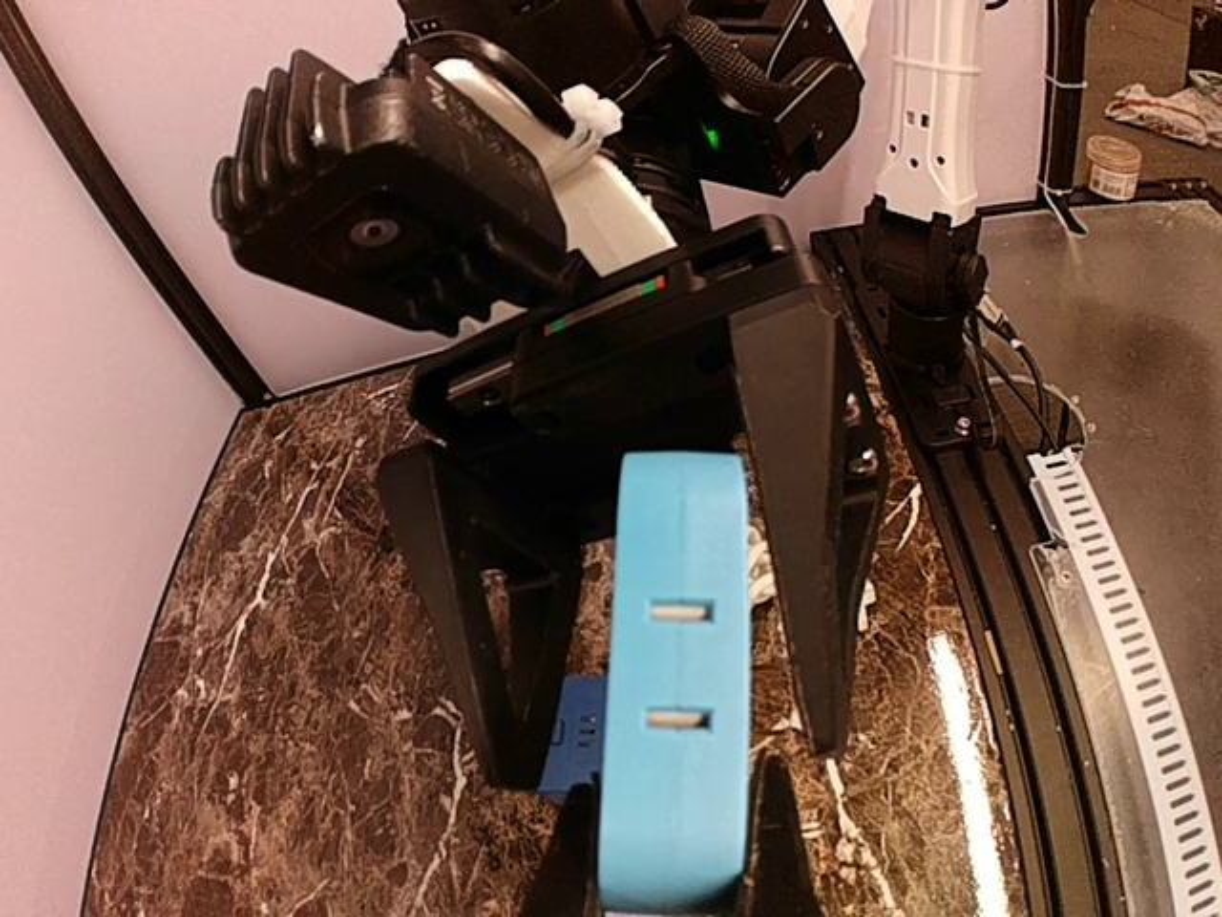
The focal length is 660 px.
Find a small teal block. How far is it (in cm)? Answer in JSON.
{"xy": [673, 820], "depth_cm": 6.4}
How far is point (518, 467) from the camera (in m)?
0.164
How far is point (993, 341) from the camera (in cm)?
47.6
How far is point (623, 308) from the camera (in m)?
0.133
